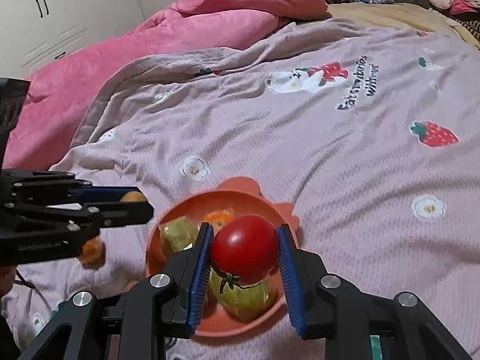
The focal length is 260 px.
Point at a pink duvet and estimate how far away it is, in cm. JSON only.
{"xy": [237, 12], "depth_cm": 72.2}
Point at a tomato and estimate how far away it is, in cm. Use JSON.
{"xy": [243, 250], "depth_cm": 10.1}
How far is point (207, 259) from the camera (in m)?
0.10
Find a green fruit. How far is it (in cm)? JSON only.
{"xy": [246, 304], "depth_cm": 16.6}
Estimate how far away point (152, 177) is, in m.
0.31
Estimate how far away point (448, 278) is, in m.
0.15
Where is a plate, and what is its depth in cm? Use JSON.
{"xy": [239, 195], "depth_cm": 26.4}
